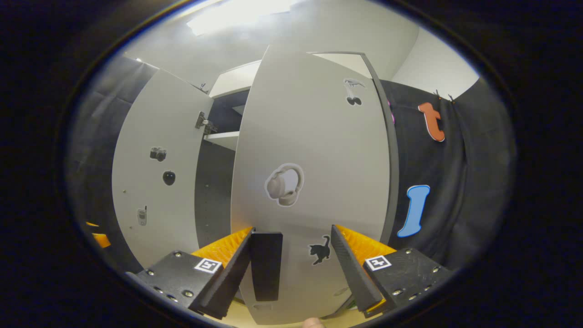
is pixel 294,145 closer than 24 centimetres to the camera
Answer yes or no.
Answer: yes
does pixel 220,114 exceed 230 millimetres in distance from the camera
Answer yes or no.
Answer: yes
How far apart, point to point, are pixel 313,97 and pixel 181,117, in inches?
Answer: 13.9 inches
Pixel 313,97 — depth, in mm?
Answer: 192 millimetres
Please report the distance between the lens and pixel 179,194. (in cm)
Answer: 31.1 centimetres
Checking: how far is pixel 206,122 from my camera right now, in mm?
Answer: 378 millimetres
